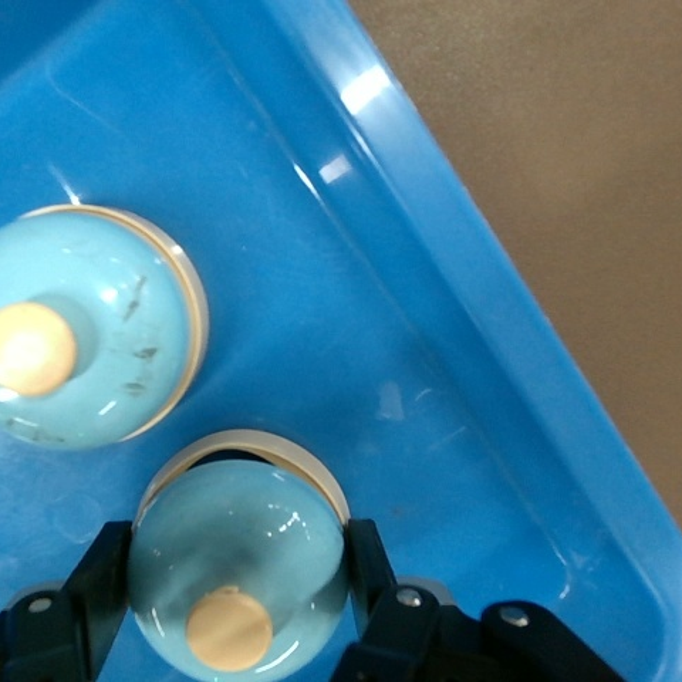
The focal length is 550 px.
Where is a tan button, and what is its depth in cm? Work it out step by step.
Location: (26, 340)
Edge pixels: (28, 303), (28, 395)
Size in pixels = 395 − 303 = 92 px
True size ≈ 1.9 cm
Depth = focal length × true size / size in pixels = 550 × 1.9 / 92 = 11.4 cm
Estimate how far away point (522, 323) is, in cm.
12.4
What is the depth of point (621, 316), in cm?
15.6
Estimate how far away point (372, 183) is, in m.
0.124
